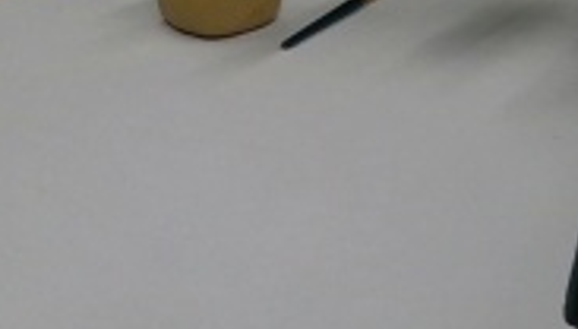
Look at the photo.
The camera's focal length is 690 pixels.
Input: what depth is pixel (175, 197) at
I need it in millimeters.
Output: 287
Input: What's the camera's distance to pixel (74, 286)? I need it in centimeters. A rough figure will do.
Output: 23
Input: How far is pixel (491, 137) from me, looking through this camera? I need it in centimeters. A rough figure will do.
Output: 36
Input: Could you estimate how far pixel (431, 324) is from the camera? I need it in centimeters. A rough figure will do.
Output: 24
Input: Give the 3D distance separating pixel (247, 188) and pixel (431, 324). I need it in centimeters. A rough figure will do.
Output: 10
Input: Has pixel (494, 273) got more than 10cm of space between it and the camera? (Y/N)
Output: Y
